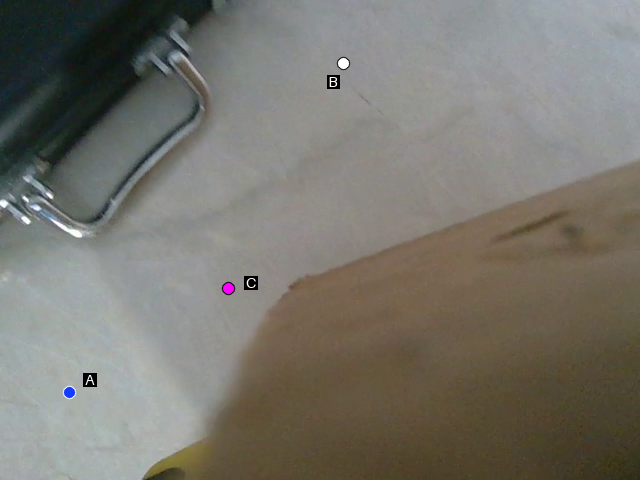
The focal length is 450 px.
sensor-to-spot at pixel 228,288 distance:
24.3 cm
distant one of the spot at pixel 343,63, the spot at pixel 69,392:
the spot at pixel 343,63
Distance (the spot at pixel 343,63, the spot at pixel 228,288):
14.7 cm
